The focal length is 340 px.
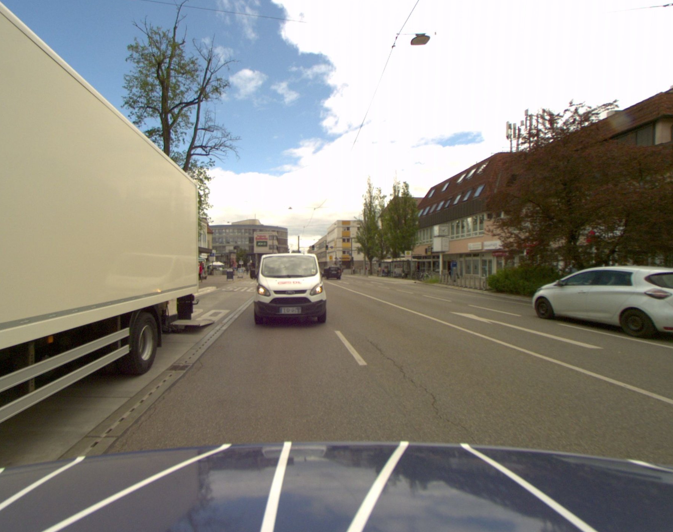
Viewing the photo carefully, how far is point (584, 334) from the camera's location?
9.39m

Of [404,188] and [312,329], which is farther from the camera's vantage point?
[404,188]

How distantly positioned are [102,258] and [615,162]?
53.8 feet

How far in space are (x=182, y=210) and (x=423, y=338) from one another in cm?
590

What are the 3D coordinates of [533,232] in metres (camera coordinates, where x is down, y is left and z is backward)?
(-1.62, -9.40, -18.57)

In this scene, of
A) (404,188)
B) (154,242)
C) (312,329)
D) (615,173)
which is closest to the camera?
(154,242)

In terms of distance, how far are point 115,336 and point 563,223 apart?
768 inches

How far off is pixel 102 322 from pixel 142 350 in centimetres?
164

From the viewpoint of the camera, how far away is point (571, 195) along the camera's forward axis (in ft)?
54.2

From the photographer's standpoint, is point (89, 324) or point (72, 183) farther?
point (89, 324)

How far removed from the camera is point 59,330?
2.80 meters

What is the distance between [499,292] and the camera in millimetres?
21483

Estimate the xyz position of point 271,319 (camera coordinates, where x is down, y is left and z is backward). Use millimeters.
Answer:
(1352, 1701, -8459)

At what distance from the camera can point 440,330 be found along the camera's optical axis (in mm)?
9172

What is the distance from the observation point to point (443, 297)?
19.1 meters

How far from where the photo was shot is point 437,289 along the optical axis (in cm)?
2695

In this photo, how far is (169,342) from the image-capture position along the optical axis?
284 inches

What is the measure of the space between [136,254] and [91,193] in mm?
1222

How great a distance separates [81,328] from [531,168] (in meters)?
17.4

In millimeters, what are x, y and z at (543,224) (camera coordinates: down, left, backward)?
(-2111, -10245, -19386)

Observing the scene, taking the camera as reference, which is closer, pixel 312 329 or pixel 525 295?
pixel 312 329

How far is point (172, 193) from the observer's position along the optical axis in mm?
5899

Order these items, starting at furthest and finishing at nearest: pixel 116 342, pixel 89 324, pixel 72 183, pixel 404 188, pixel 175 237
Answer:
pixel 404 188 → pixel 175 237 → pixel 116 342 → pixel 89 324 → pixel 72 183
